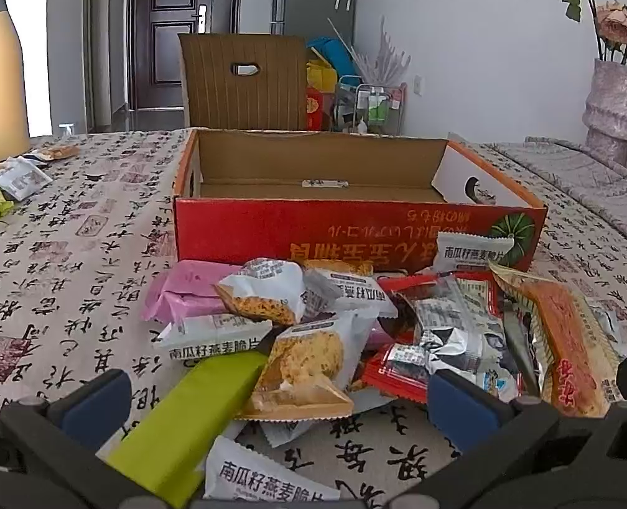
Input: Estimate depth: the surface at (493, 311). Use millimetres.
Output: 306 mm
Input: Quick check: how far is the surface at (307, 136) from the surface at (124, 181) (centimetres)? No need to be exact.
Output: 24 cm
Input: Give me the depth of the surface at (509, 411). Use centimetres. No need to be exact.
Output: 10 cm
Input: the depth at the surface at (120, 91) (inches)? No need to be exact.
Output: 158 in
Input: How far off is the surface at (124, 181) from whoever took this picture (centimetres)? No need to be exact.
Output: 55 cm
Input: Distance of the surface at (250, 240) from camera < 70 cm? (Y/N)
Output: Y
